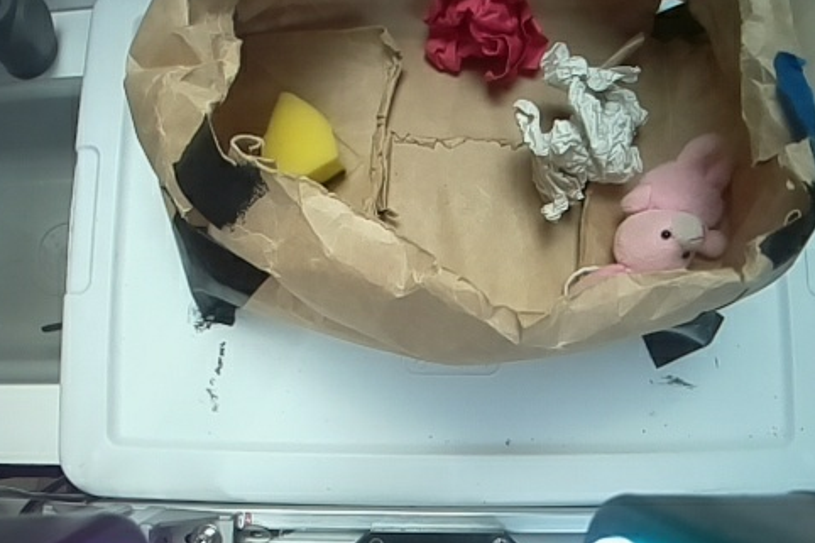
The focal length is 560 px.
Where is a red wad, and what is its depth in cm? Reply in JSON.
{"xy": [487, 21], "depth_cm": 25.8}
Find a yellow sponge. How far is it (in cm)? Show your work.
Location: (303, 136)
Opposite edges: (268, 127), (341, 155)
Span in the image = sqrt((341 - 268)^2 + (155 - 127)^2) = 78 px
True span: about 3.7 cm
Depth = focal length * true span / span in the image = 560 * 3.7 / 78 = 26.6 cm
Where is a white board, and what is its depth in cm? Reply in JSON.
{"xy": [433, 430], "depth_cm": 28.5}
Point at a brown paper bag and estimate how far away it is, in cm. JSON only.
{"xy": [399, 300], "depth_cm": 16.9}
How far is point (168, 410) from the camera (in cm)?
29.3
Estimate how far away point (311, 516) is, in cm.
28.5
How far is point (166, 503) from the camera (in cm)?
29.0
